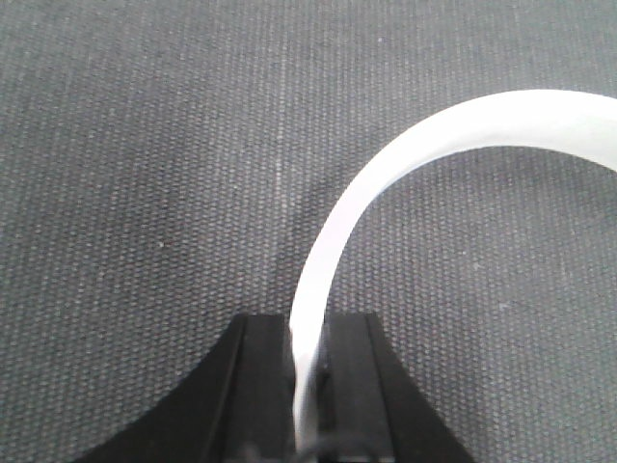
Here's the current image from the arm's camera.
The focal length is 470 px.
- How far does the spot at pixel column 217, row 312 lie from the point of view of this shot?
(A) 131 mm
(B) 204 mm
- A
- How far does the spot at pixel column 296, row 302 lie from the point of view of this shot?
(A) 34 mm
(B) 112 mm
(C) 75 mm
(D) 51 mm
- B
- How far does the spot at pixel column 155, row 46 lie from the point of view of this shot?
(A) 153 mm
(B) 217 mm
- A
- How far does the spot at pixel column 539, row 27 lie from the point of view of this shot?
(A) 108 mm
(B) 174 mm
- B
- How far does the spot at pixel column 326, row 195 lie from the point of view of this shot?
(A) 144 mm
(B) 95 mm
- A
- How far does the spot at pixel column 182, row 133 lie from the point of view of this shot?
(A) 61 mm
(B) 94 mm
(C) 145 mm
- C
